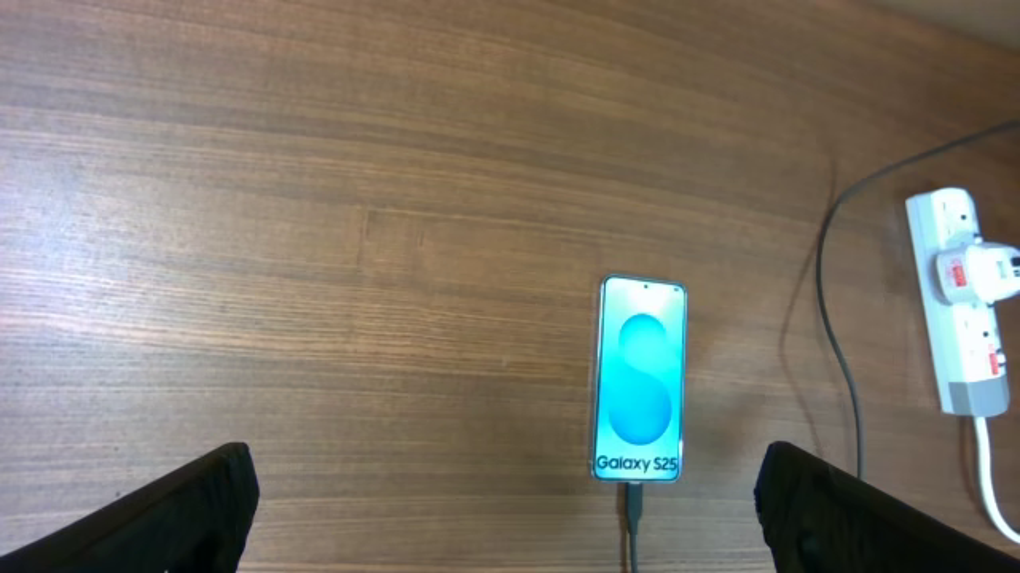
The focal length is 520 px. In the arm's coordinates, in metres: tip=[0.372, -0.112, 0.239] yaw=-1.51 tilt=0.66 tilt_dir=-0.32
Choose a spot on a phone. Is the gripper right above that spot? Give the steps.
Phone: at (643, 303)
Where the gripper would land: (401, 395)
Error right in the picture ~ 0.173 m
Error up in the picture ~ 0.067 m
Picture right, in the arm's axes = (cos(yaw), sin(yaw)) = (cos(-1.51), sin(-1.51)) = (0.061, -0.998)
Picture up, in the arm's axes = (-sin(yaw), cos(yaw)) = (0.998, 0.061)
Move = error right * picture right + error up * picture up = 0.173 * (0.061, -0.998) + 0.067 * (0.998, 0.061) = (0.077, -0.169) m
Goal = tip + move = (0.372, -0.112) + (0.077, -0.169) = (0.449, -0.281) m
Length of the move = sqrt(0.077**2 + (-0.169)**2) = 0.186 m
Lined up (within 0.02 m)? 0.186 >= 0.02, so no
